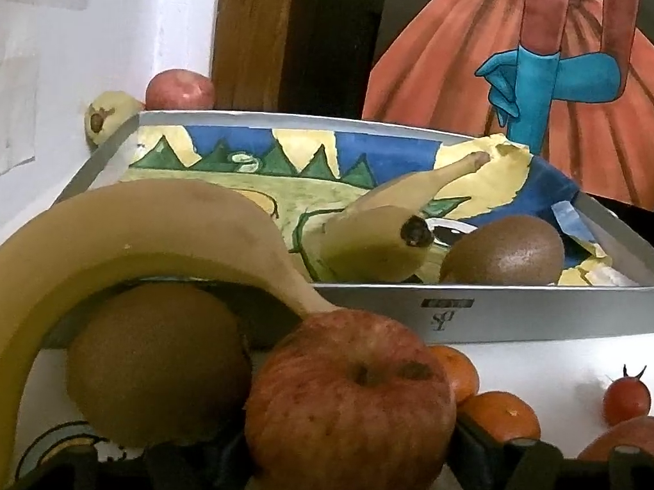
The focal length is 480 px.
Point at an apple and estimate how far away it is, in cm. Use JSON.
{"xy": [351, 409], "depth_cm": 11.4}
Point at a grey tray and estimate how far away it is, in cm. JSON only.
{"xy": [447, 314], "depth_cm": 20.1}
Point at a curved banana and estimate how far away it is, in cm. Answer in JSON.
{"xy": [102, 239], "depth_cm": 13.9}
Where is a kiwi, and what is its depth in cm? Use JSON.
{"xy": [159, 363], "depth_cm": 13.3}
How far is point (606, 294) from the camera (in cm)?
21.6
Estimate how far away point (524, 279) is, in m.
0.207
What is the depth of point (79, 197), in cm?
14.5
